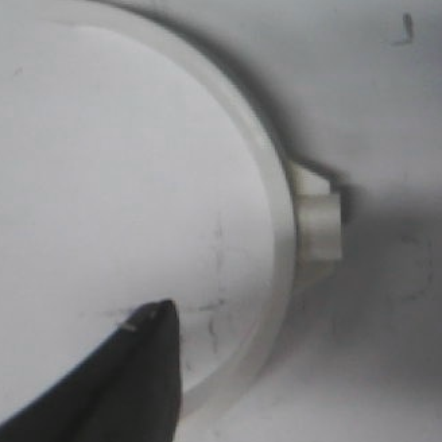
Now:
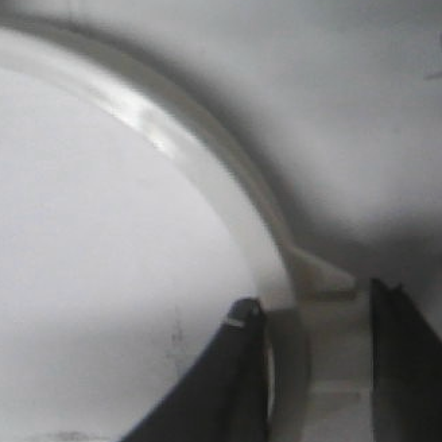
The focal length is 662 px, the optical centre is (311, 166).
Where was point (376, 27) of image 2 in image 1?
[358, 10]
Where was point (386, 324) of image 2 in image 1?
on the gripper
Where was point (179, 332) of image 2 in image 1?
[220, 229]
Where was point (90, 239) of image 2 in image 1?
[157, 159]
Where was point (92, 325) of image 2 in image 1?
[156, 223]
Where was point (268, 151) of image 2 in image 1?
[284, 96]
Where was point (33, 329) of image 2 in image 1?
[113, 226]
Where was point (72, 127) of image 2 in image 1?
[148, 79]
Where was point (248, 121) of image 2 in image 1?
[270, 75]
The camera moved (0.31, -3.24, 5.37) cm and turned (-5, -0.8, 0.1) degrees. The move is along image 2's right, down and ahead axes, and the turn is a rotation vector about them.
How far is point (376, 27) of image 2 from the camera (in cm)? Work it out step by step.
Match in image 1: (358, 10)
Lens distortion: small
Corrected for the turn = (358, 10) rotated by (5, 0.8, -0.1) degrees = (368, -53)
Disparity in y = -53 - 27 = -80 px
Pixels from centre = -53 - 166 = -219 px
Depth = (focal length * move down - pixels from centre * move ahead) / disparity = (662 * (-3.24) - (-219) * 5.37) / (-80) = (-2144.88 - (-1176.03)) / (-80) = -968.85 / (-80) = 12.1 cm
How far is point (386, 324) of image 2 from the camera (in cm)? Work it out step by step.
Match in image 1: it moves with the camera, so can't triangulate
Depth by eye ≈ 10.1 cm
